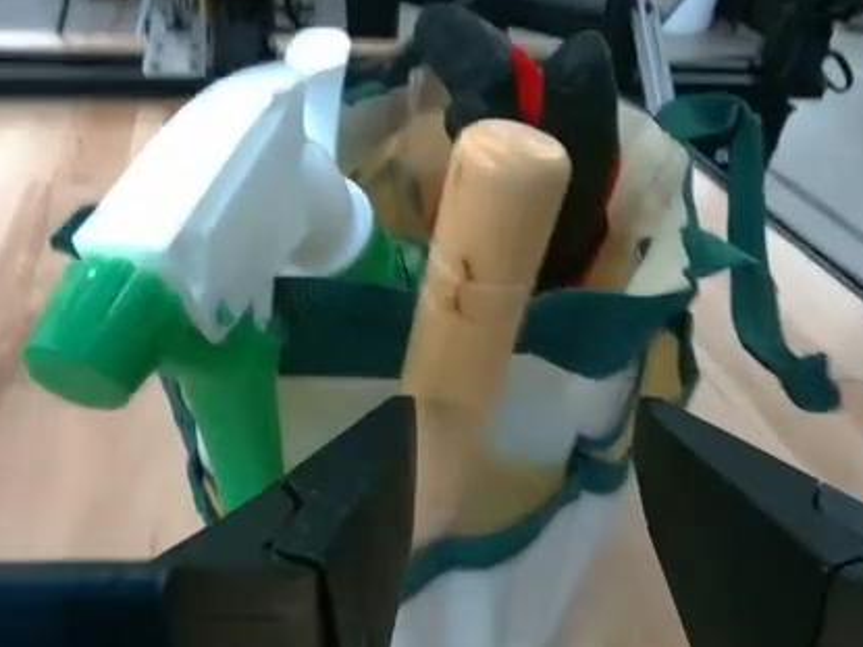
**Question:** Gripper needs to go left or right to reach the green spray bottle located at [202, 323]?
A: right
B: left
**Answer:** B

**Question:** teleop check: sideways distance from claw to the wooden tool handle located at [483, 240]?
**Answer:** Left 8 millimetres.

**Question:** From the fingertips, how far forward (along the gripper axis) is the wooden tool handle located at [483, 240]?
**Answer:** 7 millimetres.

